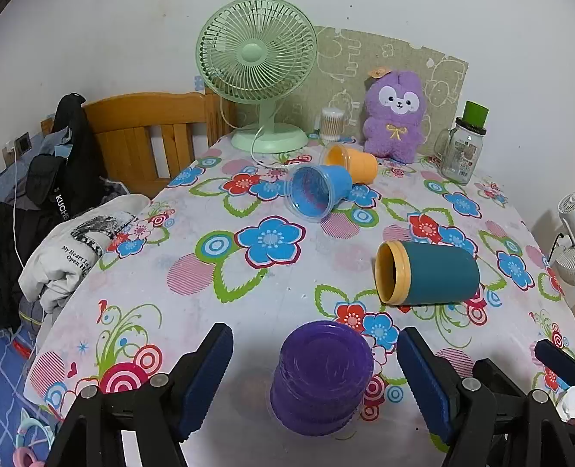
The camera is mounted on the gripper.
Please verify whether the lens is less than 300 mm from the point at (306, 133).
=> No.
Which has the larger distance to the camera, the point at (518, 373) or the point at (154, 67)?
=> The point at (154, 67).
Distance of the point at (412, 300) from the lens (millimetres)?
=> ~229 mm.
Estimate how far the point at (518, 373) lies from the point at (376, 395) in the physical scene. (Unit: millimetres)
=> ~176 mm.
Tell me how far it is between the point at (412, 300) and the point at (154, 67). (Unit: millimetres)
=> ~847 mm.
